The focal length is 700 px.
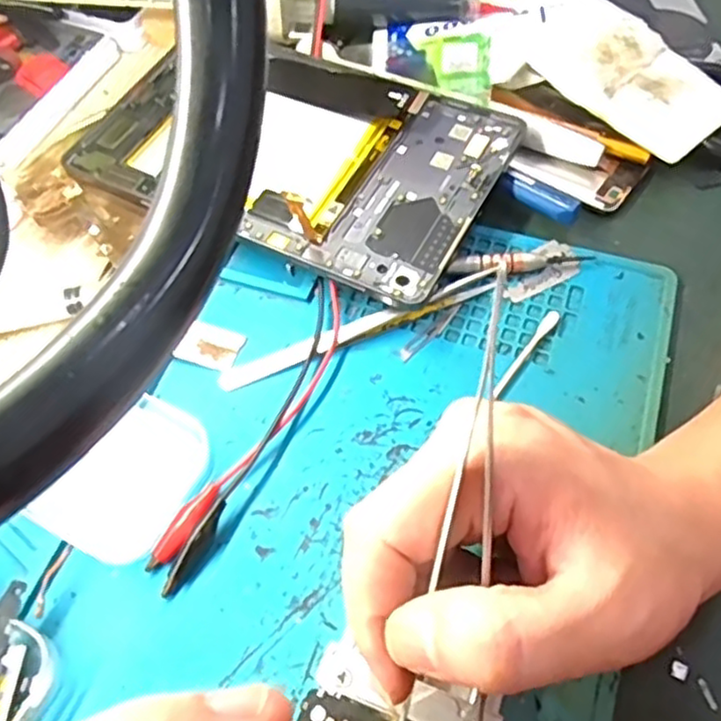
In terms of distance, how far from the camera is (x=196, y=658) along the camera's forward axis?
0.820 ft

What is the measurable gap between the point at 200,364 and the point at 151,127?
141 millimetres

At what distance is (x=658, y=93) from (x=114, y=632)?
1.174 feet

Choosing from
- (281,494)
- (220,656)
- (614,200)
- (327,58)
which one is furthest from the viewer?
(327,58)

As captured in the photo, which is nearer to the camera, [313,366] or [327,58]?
[313,366]

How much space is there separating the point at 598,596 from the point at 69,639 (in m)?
0.191

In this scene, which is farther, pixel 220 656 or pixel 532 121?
pixel 532 121

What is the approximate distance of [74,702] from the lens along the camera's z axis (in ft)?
0.797

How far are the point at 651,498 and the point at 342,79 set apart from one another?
27.3 cm

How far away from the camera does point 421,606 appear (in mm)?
173

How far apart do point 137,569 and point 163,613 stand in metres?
0.020

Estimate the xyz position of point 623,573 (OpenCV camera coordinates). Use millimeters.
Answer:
(64, 52, 169)

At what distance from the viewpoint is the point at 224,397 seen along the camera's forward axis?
0.300 metres

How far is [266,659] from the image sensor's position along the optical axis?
0.247m

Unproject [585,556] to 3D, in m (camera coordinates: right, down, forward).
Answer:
(0.056, 0.048, 0.172)

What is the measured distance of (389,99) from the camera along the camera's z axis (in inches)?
13.99

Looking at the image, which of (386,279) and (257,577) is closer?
(257,577)

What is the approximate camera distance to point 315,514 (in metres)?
0.273

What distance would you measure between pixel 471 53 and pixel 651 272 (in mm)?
156

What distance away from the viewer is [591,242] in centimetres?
33.8

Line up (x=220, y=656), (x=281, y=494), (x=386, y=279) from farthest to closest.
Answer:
(x=386, y=279) > (x=281, y=494) > (x=220, y=656)

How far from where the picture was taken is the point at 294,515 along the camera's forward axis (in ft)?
0.897

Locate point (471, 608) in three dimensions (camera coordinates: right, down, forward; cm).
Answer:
(2.6, 5.8, 16.2)
